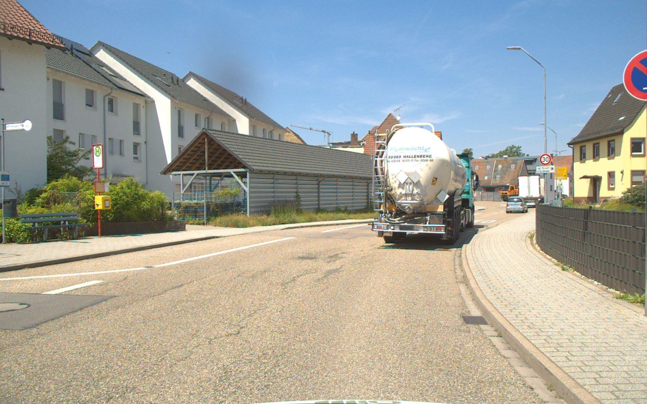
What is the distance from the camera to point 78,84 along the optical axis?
33183mm

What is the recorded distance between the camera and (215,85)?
56.1 m

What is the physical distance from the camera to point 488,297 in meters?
8.19

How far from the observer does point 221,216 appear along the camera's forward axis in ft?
88.8

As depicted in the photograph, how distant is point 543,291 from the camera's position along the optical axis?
335 inches

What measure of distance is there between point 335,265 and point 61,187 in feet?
36.0

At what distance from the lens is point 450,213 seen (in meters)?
18.6

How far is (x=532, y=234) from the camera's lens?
2010 centimetres

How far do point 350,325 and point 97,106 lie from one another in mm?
32777

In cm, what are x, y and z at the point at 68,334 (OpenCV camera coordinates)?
(-290, 145, 607)

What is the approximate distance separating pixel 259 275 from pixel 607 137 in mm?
50544

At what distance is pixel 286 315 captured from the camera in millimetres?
7188

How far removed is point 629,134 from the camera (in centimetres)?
4953

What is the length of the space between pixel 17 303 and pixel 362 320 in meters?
5.08

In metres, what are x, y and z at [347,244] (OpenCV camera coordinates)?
(0.67, 1.50, 18.79)

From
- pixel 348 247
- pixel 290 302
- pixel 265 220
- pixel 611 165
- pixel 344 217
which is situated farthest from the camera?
pixel 611 165

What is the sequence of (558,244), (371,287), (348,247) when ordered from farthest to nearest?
(348,247), (558,244), (371,287)

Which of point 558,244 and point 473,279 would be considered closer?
point 473,279

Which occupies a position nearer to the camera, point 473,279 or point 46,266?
point 473,279

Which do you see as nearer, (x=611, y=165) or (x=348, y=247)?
(x=348, y=247)

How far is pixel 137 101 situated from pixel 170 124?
267 cm

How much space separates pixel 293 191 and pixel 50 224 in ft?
54.9

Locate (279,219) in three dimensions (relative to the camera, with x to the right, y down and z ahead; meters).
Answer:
(-2.61, 1.03, 28.70)
